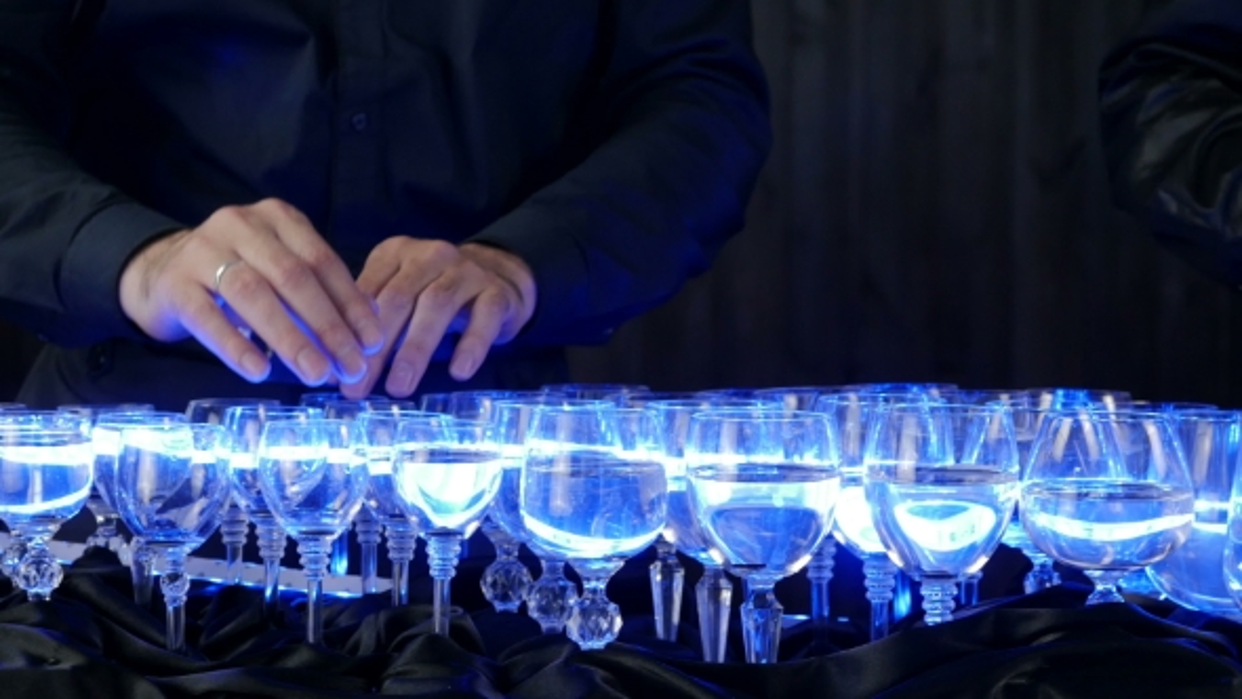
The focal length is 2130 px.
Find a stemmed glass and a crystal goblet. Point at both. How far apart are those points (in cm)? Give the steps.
Stemmed glass: pixel (689, 531), depth ≈ 126.9 cm
Crystal goblet: pixel (763, 502), depth ≈ 118.6 cm
Gap in the image plane ≈ 4.5 cm
Depth gap = 126.9 - 118.6 = 8.3 cm
Straight-line distance = √(gap in the image plane² + depth gap²) = √(4.5² + 8.3²) = 9.4 cm
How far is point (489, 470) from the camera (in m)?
1.25
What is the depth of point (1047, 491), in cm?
119.5
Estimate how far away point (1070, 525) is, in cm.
118.3
